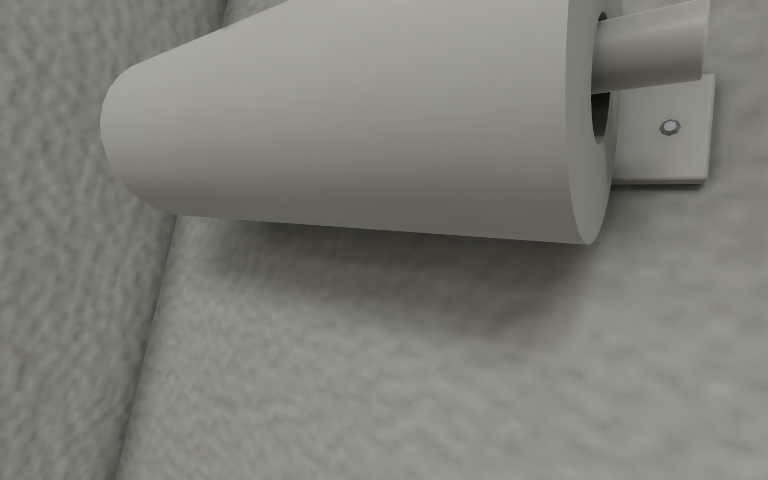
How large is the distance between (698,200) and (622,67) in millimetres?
86

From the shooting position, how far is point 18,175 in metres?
0.326

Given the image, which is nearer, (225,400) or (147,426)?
(225,400)

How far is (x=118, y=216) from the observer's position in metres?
0.387

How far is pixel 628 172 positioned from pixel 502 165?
4.29 inches

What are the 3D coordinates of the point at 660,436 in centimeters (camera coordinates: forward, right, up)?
(16.8, 11.8, -8.4)

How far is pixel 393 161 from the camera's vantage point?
5.30 inches

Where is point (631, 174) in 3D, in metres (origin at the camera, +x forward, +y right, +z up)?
(0.186, 0.116, 0.031)

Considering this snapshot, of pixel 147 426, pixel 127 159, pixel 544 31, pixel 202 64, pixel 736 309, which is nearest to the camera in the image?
pixel 544 31

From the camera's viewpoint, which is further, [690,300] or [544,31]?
[690,300]

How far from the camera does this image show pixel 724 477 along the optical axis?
0.155 meters

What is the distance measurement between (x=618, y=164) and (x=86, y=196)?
0.425 m

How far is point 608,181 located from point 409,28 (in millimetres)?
112

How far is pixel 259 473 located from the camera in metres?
0.293

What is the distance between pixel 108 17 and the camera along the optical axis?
36.9cm

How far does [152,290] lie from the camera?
418 mm

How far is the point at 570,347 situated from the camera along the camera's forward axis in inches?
7.62

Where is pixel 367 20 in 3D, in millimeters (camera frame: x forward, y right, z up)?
(129, -5, 72)

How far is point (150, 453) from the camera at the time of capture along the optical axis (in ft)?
1.236

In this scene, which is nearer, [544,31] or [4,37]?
[544,31]

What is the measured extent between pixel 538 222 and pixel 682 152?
4.03 inches

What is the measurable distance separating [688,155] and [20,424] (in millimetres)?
514

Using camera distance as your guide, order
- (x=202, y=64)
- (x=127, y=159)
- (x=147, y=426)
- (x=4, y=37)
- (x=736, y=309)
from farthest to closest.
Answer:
(x=147, y=426) > (x=4, y=37) > (x=127, y=159) > (x=202, y=64) > (x=736, y=309)
